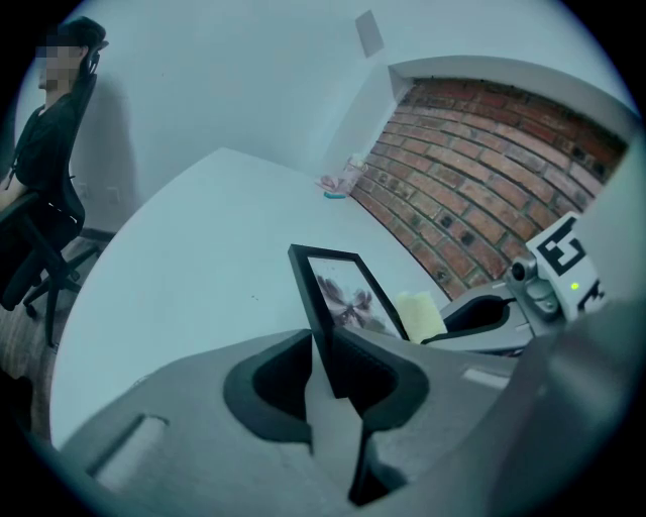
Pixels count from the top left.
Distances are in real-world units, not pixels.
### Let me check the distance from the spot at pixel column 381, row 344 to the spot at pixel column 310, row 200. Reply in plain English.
The vector from the spot at pixel column 381, row 344 to the spot at pixel column 310, row 200 has a length of 356 millimetres.

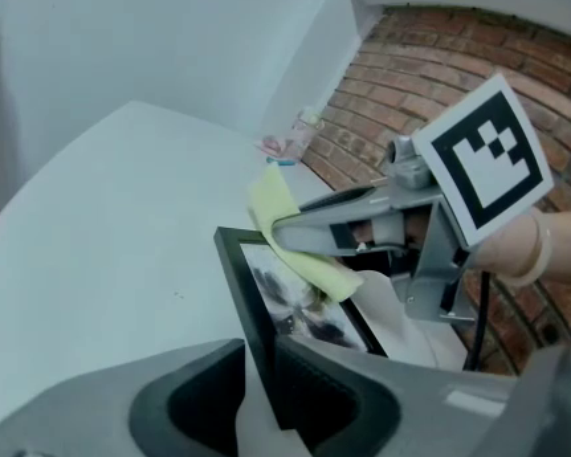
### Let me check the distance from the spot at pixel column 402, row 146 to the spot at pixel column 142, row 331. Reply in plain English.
The vector from the spot at pixel column 402, row 146 to the spot at pixel column 142, row 331 has a length of 209 millimetres.

